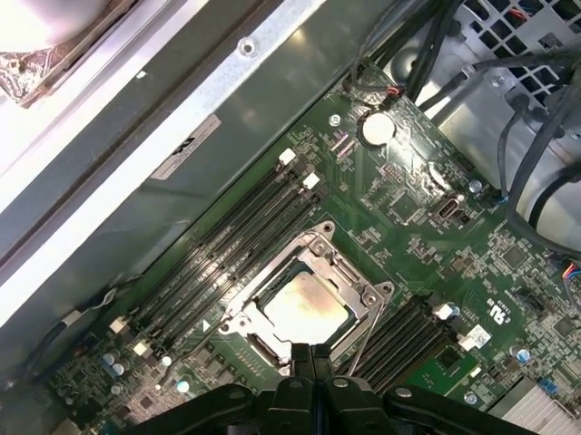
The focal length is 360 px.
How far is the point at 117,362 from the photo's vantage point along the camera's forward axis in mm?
235

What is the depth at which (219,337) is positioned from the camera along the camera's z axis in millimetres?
237

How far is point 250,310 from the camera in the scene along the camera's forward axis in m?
0.230

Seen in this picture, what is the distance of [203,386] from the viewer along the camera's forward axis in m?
0.239

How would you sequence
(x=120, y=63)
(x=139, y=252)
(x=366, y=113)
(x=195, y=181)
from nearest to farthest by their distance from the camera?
(x=195, y=181), (x=139, y=252), (x=366, y=113), (x=120, y=63)

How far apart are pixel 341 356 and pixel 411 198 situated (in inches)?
4.47

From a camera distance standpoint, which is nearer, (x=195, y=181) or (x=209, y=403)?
(x=209, y=403)

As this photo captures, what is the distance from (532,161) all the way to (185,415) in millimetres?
192

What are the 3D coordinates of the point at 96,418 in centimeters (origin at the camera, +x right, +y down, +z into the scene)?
(-12.8, 13.1, 23.7)

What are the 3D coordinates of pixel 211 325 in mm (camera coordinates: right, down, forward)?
(-51, 69, 237)

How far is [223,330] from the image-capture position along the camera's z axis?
23.7 cm

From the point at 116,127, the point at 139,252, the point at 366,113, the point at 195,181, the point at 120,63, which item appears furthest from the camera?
the point at 120,63

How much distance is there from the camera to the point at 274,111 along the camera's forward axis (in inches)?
7.09

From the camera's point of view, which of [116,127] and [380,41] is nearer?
[116,127]

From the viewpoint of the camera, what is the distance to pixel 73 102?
0.843 feet

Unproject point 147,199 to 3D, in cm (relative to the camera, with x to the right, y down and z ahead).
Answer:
(-5.3, -0.8, 13.6)

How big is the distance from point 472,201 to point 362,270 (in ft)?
0.277

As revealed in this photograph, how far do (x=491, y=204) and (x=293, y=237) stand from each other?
125 mm

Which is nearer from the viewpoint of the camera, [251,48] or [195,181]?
[251,48]

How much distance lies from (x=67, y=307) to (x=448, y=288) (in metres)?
0.222

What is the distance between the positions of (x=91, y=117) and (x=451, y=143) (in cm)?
21.4

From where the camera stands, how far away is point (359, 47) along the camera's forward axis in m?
0.200

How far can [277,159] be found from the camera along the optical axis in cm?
23.2
